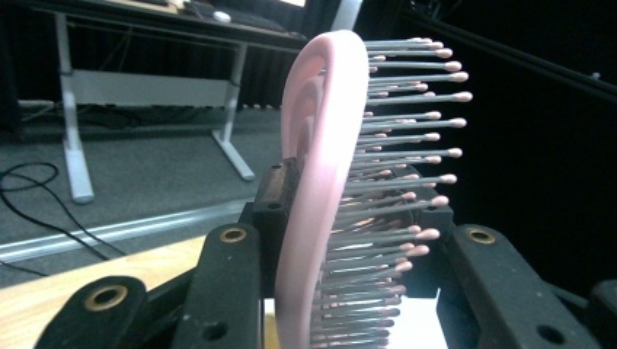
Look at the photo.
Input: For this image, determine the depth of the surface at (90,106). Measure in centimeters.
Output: Close to 173.9 cm.
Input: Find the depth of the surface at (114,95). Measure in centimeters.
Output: Approximately 143.7 cm.
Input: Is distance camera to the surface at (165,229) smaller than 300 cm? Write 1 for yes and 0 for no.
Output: 1
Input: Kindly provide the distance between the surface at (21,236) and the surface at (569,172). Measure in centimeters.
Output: It's about 177.2 cm.
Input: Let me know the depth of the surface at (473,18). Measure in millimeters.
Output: Approximately 1136 mm.
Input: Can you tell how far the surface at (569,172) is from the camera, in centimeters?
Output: It's about 93.6 cm away.
